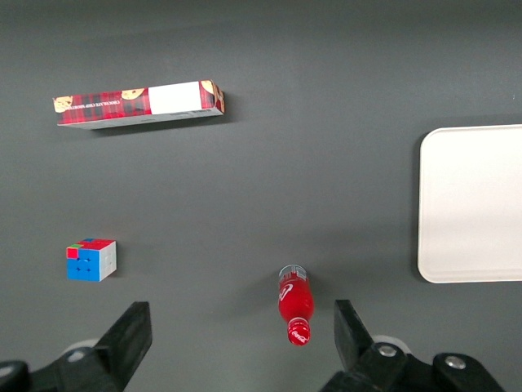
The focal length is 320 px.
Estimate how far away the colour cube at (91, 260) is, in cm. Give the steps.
Physical size ≈ 7.5 cm
Opposite edges: (91, 238), (91, 281)
Size in pixels = 281 - 238 = 43 px
Depth = focal length * physical size / size in pixels = 320 * 7.5 / 43 = 55.8 cm
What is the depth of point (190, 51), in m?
0.517
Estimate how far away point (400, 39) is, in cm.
50.5
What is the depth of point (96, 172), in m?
0.547
